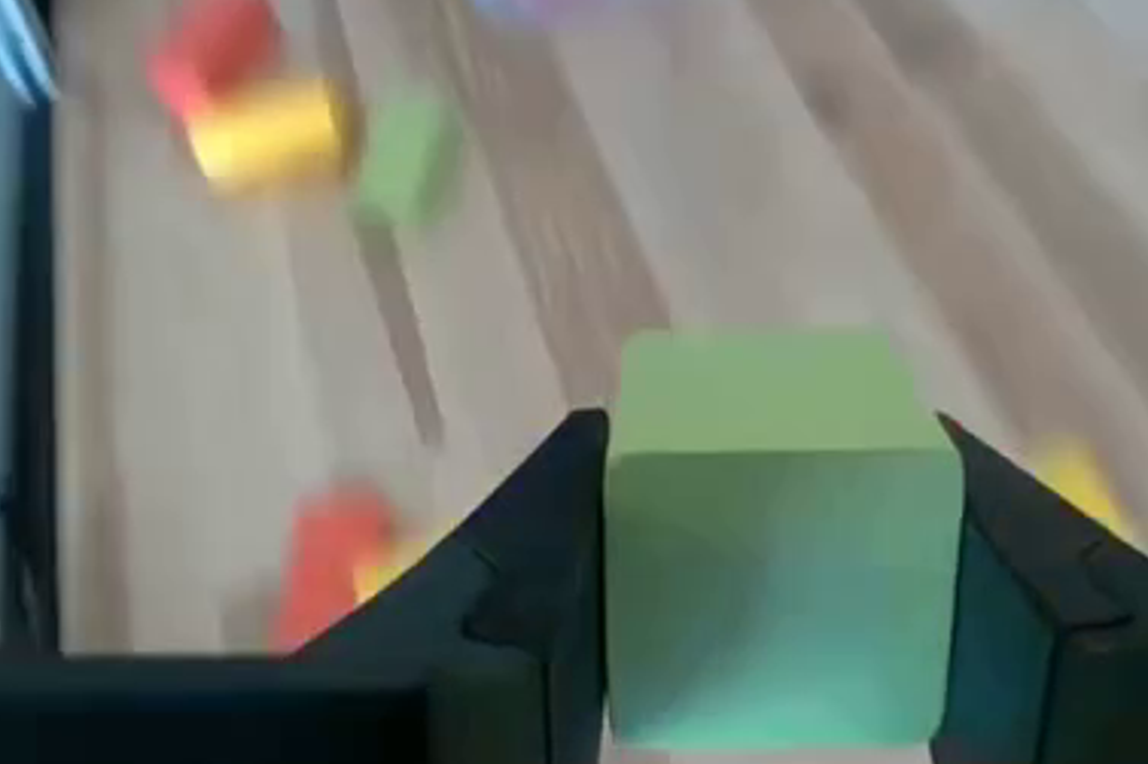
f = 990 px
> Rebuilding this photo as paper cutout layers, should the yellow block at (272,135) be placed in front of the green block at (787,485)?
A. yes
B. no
B. no
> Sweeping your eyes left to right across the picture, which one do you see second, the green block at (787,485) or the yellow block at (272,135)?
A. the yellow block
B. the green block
B. the green block
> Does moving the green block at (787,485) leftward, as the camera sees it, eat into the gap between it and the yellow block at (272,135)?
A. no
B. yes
B. yes
